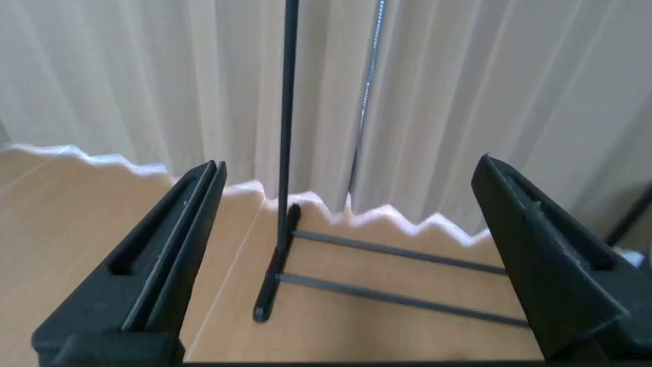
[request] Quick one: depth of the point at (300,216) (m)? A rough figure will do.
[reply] 1.11 m
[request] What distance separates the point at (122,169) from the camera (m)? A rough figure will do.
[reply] 1.21 m
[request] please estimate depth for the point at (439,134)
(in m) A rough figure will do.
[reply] 0.90 m
